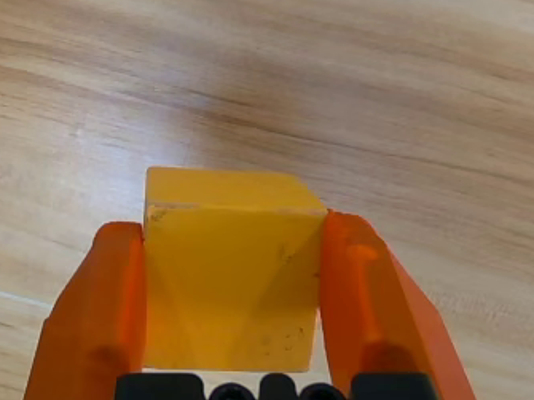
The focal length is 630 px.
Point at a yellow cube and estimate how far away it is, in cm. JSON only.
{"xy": [231, 236], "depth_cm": 13.7}
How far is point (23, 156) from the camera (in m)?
0.250
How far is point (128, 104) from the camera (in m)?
0.242
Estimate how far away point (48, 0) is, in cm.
23.3
